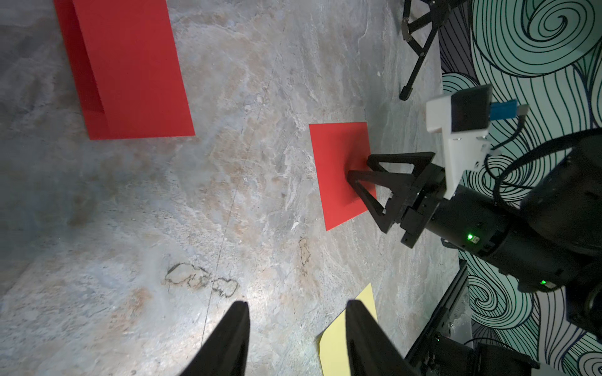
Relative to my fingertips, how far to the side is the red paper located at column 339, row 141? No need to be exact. Right 2 in.
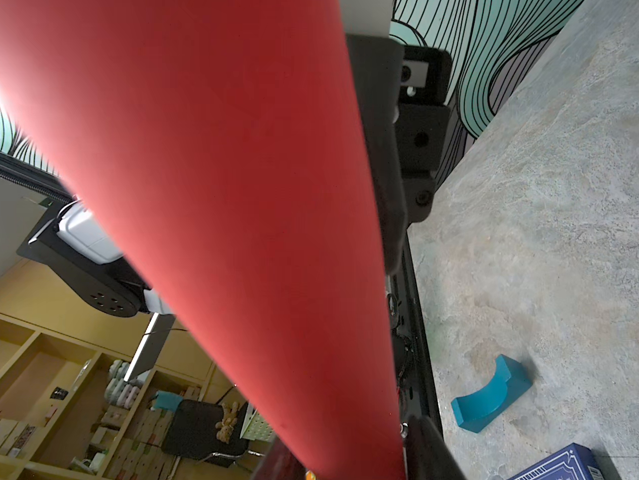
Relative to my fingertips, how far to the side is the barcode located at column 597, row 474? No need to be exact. Right 6 in.
